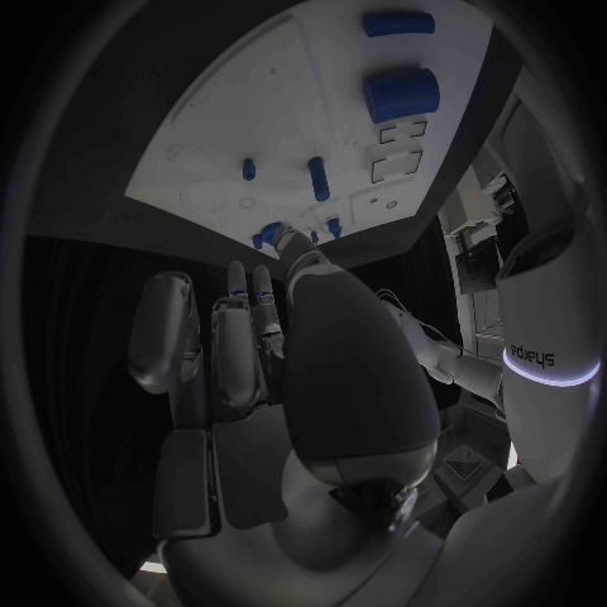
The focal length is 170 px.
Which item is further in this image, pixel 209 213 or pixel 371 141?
pixel 209 213

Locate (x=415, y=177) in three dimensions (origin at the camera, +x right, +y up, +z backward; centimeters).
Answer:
(19.1, 16.6, -21.3)

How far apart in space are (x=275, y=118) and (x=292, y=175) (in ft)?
0.23

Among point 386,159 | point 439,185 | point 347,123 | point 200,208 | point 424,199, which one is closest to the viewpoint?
point 347,123

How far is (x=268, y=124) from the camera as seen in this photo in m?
0.11

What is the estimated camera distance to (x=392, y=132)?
0.426ft

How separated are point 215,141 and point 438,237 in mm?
1725

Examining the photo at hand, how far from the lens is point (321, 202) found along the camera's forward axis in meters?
0.26

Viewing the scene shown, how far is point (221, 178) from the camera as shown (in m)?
0.17

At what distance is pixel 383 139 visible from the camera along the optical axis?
0.14 meters

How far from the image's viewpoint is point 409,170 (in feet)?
0.57

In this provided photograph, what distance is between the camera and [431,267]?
4.064ft

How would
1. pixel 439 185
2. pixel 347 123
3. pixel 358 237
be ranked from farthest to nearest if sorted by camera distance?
pixel 358 237 → pixel 439 185 → pixel 347 123

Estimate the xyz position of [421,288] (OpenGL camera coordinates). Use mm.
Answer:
(1098, 104, -1300)

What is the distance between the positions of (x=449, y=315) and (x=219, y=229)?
1.77 metres

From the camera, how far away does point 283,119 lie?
0.11 m

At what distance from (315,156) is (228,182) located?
0.345 ft

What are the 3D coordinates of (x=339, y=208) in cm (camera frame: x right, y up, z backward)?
(7.1, 13.4, -27.7)

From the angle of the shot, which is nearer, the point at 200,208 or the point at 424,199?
the point at 200,208

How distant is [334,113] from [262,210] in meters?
0.16

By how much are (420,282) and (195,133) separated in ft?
5.49

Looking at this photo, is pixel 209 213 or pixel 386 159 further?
pixel 209 213

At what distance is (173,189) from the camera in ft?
0.49
